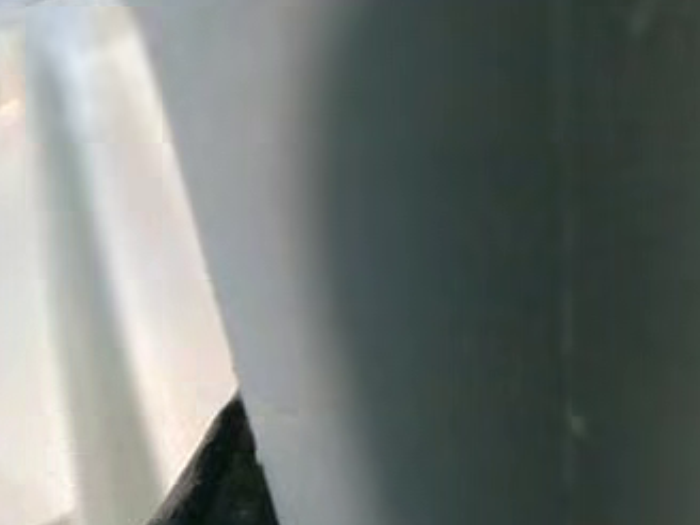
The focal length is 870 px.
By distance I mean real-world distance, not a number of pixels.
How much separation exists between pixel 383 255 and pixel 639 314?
0.016 meters

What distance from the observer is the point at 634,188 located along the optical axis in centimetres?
4.8

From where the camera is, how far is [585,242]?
49mm

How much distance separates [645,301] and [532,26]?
18mm

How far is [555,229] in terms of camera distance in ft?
0.160

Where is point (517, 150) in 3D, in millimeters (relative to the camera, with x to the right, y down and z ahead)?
(9, -6, 47)

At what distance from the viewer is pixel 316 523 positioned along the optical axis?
5.7cm

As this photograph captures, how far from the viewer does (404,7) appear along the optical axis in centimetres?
4.5

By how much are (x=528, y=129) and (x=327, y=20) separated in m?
0.012

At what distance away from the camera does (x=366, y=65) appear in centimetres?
4.7

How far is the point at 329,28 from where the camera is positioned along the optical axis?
0.047 meters

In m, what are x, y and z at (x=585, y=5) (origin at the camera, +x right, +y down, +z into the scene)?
(0.012, -0.013, 0.043)

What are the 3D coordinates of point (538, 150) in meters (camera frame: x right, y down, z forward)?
(0.010, -0.006, 0.047)

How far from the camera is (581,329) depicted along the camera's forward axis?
52 mm

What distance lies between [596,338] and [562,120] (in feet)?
0.047

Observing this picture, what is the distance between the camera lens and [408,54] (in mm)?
46
